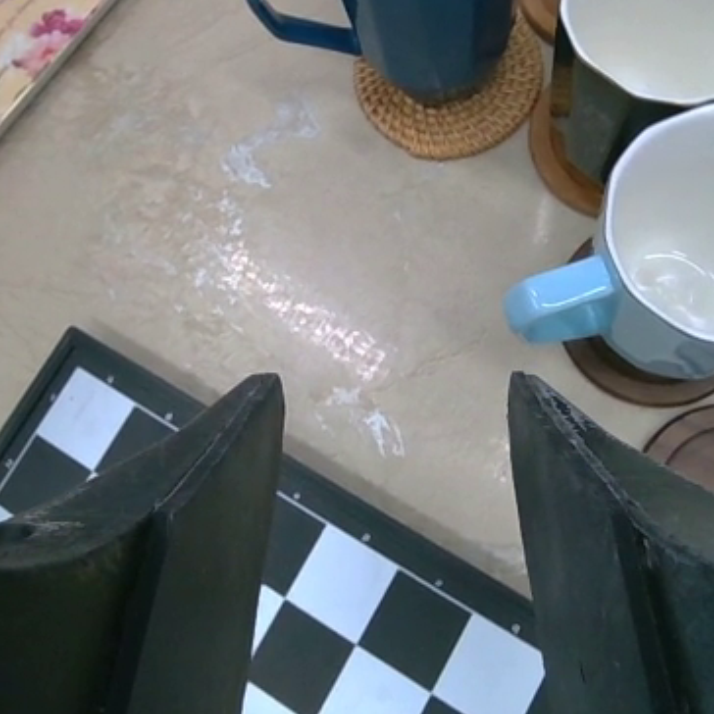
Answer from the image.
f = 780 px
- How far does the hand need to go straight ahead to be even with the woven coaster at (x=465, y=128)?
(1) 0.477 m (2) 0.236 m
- 2
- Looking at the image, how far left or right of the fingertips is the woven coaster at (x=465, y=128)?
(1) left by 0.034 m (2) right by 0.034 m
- 2
